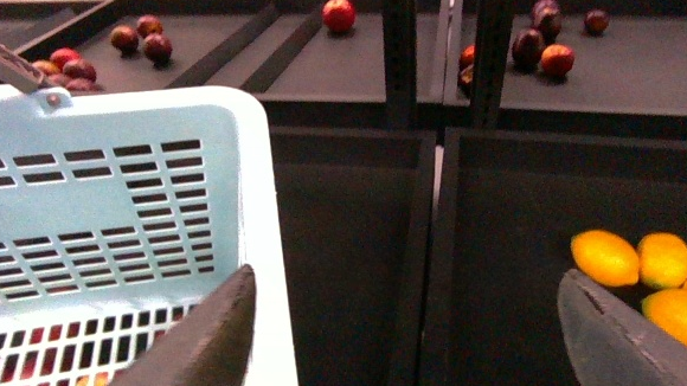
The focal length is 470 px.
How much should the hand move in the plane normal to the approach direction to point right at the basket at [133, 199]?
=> Move 183 mm to the left and 117 mm down.
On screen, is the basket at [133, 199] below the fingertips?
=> No.
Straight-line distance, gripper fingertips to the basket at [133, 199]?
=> The basket is 306 mm away.
